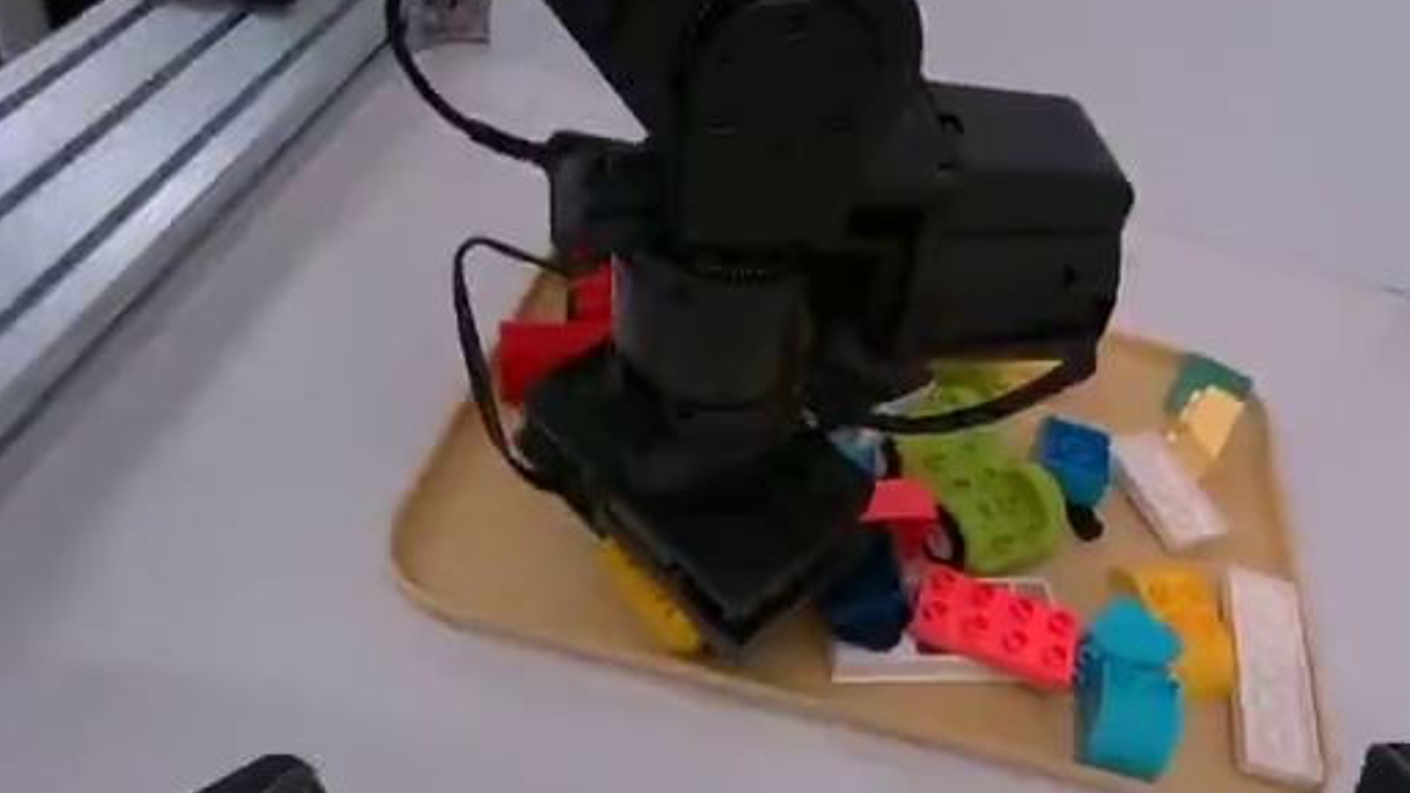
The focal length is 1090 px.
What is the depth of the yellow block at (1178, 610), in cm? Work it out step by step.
Real size ≈ 5.7 cm
Opposite edges: (1150, 568), (1231, 687)
Size in pixels = √((1231 − 1150)² + (687 − 568)²) = 144 px
Distance from the camera = focal length × real size / size in pixels = 1090 × 5.7 / 144 = 43.1 cm
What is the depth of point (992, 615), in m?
0.419
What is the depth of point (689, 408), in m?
0.297
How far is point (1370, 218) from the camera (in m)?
0.677
